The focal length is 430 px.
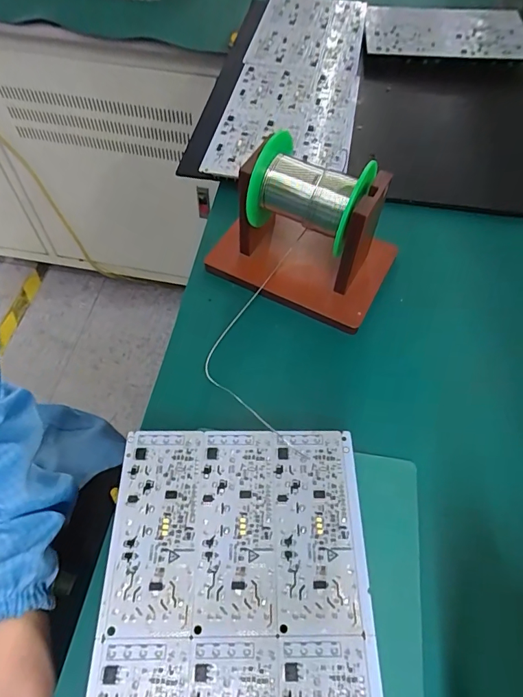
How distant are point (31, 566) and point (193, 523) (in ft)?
0.419

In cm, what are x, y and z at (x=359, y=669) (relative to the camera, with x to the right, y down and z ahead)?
(4.7, 15.3, 20.4)

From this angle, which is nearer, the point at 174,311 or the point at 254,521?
the point at 254,521

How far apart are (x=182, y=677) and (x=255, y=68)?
0.560 metres

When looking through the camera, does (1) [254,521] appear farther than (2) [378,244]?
No

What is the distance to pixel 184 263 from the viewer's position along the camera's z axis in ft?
3.657

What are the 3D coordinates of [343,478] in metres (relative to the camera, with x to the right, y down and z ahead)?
(0.048, 0.076, 0.250)

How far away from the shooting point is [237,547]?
231 millimetres

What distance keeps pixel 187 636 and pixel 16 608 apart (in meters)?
0.137

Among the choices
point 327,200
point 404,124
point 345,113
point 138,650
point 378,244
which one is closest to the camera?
point 138,650

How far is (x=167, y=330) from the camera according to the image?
1.198 meters

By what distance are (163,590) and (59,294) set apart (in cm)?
120.0

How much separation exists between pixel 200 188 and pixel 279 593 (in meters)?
0.825

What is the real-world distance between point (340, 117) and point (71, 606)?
1.742 ft

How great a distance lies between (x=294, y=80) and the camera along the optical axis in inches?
19.52

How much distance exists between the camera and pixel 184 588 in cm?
22.0

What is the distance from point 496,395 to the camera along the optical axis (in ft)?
1.572

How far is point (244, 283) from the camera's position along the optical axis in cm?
35.6

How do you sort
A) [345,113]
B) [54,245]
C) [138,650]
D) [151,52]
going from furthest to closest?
1. [54,245]
2. [151,52]
3. [345,113]
4. [138,650]

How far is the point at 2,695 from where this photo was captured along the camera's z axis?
257 millimetres

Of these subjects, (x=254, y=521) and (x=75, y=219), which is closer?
(x=254, y=521)

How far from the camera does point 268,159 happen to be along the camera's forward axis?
30.4 cm

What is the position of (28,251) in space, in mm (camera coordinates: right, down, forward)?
(-646, -269, 1189)
